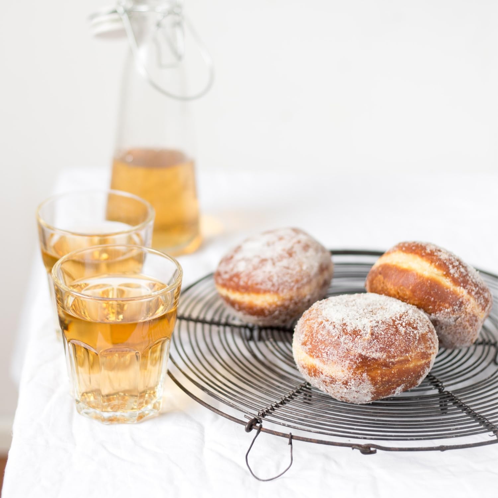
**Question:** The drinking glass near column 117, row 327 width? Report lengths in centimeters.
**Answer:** 6.5 centimetres

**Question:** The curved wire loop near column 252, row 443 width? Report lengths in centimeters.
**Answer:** 2.8 centimetres

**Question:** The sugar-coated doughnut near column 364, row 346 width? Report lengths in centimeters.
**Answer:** 8.4 centimetres

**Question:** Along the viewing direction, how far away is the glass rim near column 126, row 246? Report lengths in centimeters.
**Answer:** 58.0 centimetres

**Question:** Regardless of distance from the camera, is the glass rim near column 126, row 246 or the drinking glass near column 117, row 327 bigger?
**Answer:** the drinking glass

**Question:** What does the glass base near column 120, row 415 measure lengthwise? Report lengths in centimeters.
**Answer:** 4.7 centimetres

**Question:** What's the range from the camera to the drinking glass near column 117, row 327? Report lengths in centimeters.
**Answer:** 53.1 centimetres

